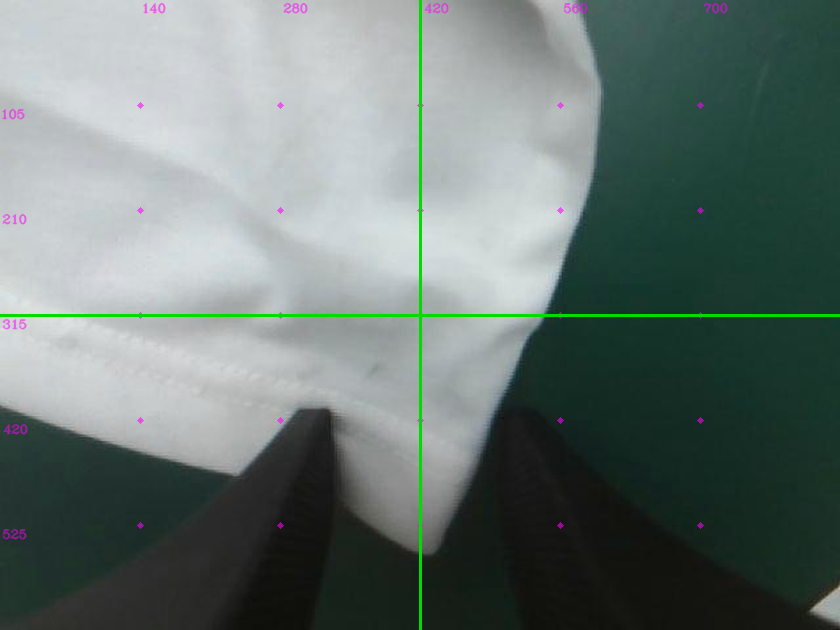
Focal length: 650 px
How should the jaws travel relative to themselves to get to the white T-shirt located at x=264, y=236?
It's 2.6 centimeters to the left, 4.2 centimeters up and 0.0 centimeters back.
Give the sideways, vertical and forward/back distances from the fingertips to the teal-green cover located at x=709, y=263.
Move the gripper 4.4 centimeters to the right, 3.9 centimeters up and 0.5 centimeters back.
